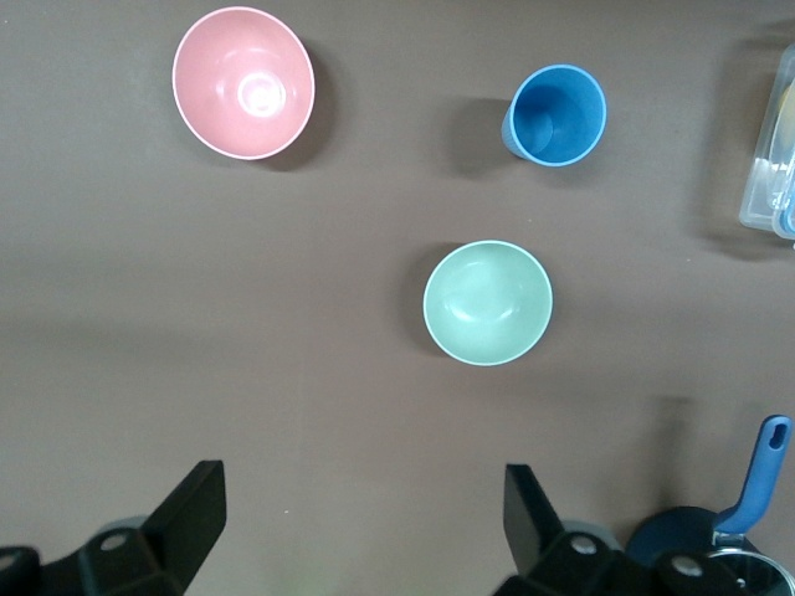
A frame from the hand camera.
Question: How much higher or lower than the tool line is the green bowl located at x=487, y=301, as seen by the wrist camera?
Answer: up by 1.3 cm

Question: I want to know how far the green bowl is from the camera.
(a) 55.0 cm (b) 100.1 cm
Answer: a

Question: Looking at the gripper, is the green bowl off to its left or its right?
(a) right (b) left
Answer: a

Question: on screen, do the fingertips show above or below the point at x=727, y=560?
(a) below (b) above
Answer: b

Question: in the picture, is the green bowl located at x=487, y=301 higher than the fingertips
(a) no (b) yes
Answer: b

